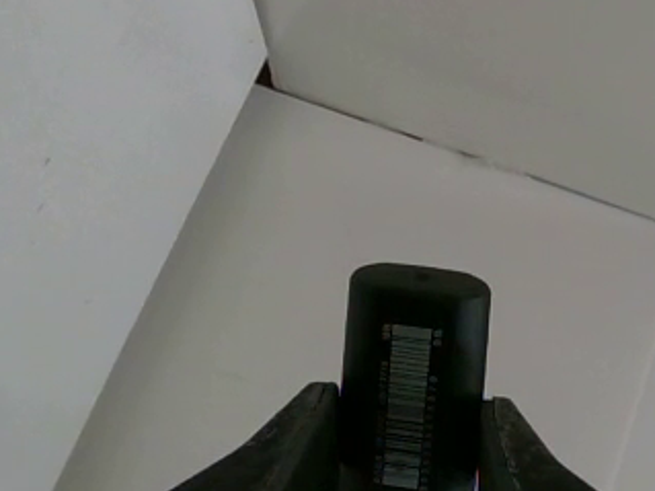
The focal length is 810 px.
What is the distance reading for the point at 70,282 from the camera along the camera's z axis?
737 millimetres

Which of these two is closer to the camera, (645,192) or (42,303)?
(42,303)

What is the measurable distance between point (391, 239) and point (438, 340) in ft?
2.735

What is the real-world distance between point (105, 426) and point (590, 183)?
0.616m

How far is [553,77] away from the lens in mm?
786

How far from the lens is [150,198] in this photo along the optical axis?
837mm

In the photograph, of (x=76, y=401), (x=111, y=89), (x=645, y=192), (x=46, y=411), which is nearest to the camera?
(x=111, y=89)

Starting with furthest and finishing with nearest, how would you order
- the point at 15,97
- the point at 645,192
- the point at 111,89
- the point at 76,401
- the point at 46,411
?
the point at 645,192, the point at 76,401, the point at 46,411, the point at 111,89, the point at 15,97

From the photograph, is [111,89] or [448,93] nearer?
[111,89]

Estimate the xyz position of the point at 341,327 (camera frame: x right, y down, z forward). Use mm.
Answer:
(18, 96, 936)

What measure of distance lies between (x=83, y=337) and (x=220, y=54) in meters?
0.319

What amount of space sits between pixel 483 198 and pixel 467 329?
0.856 m

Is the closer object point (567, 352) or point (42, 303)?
point (42, 303)

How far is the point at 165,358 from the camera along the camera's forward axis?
942 mm

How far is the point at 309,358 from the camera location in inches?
36.45

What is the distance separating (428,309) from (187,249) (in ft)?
2.859

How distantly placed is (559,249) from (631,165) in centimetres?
13.6

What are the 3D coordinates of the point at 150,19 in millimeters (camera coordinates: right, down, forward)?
(-145, -187, 717)

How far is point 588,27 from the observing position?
0.705m

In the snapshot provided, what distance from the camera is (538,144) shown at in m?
0.901

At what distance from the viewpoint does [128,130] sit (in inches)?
29.39

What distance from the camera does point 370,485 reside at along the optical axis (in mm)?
146

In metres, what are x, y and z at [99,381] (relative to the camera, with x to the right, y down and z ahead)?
(-0.234, 0.142, 0.866)
